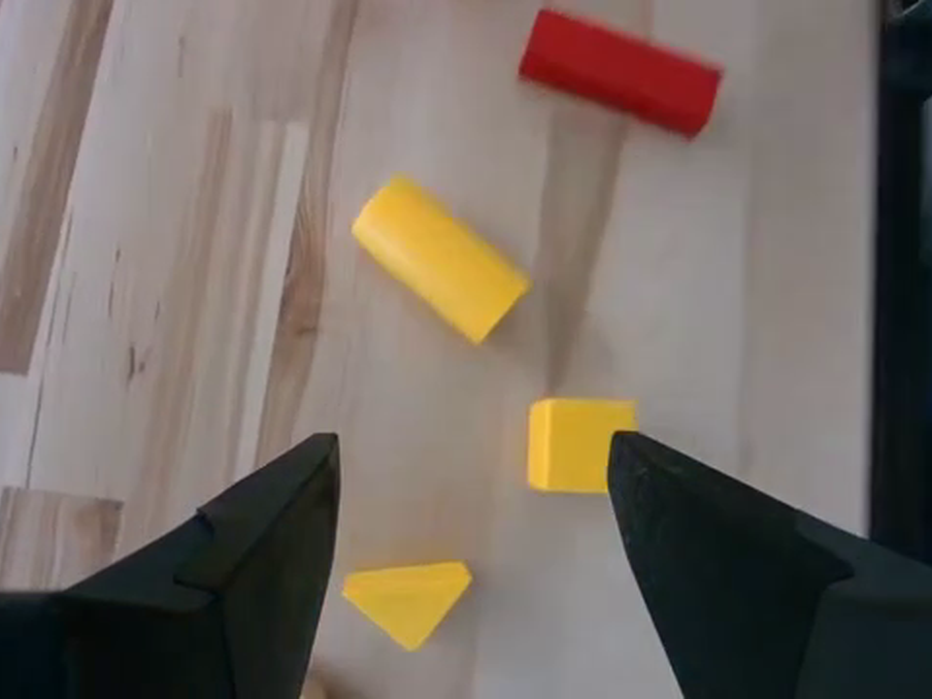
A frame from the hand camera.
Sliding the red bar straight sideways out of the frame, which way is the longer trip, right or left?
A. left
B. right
A

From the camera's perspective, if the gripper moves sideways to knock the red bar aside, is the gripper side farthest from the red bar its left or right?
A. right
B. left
B

